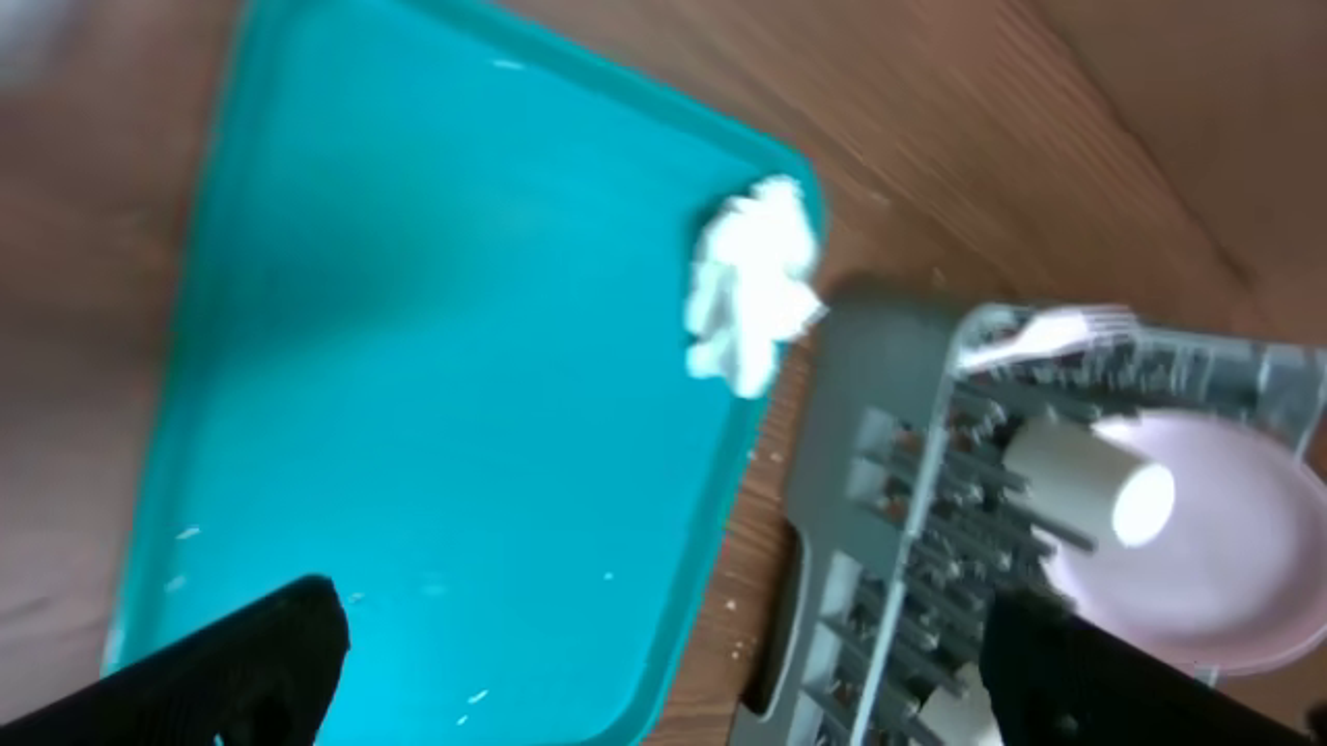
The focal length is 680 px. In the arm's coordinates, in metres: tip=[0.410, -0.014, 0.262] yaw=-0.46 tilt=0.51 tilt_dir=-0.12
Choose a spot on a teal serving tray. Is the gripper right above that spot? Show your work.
Teal serving tray: pixel (444, 438)
Where the gripper would land: (404, 299)
Offset right in the picture: about 0.012 m
Offset up in the picture: about -0.074 m
Picture right, in the arm's axes = (cos(yaw), sin(yaw)) = (cos(-0.46), sin(-0.46)) = (0.896, -0.444)
Picture up, in the arm's axes = (-sin(yaw), cos(yaw)) = (0.444, 0.896)
Move = offset right * picture right + offset up * picture up = 0.012 * (0.896, -0.444) + (-0.074) * (0.444, 0.896) = (-0.022, -0.072) m
New position = tip + move = (0.410, -0.014) + (-0.022, -0.072) = (0.388, -0.086) m
Length of the move = sqrt((-0.022)^2 + (-0.072)^2) = 0.075 m
Lined up (within 0.02 m)? 0.075 >= 0.02, so no
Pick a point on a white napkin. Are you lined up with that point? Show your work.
White napkin: pixel (753, 303)
Where the gripper would land: (404, 299)
Offset right in the picture: about 0.178 m
Offset up in the picture: about -0.010 m
Picture right, in the arm's axes = (cos(yaw), sin(yaw)) = (cos(-0.46), sin(-0.46)) = (0.896, -0.444)
Picture up, in the arm's axes = (-sin(yaw), cos(yaw)) = (0.444, 0.896)
Move = offset right * picture right + offset up * picture up = 0.178 * (0.896, -0.444) + (-0.010) * (0.444, 0.896) = (0.155, -0.088) m
New position = tip + move = (0.410, -0.014) + (0.155, -0.088) = (0.565, -0.102) m
Length of the move = sqrt(0.155^2 + (-0.088)^2) = 0.178 m
Lined up (within 0.02 m)? 0.178 >= 0.02, so no
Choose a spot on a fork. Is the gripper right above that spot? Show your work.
Fork: pixel (1062, 330)
Where the gripper would land: (404, 299)
Offset right in the picture: about 0.349 m
Offset up in the picture: about -0.026 m
Picture right, in the arm's axes = (cos(yaw), sin(yaw)) = (cos(-0.46), sin(-0.46)) = (0.896, -0.444)
Picture up, in the arm's axes = (-sin(yaw), cos(yaw)) = (0.444, 0.896)
Move = offset right * picture right + offset up * picture up = 0.349 * (0.896, -0.444) + (-0.026) * (0.444, 0.896) = (0.301, -0.178) m
New position = tip + move = (0.410, -0.014) + (0.301, -0.178) = (0.711, -0.192) m
Length of the move = sqrt(0.301^2 + (-0.178)^2) = 0.350 m
Lined up (within 0.02 m)? 0.350 >= 0.02, so no
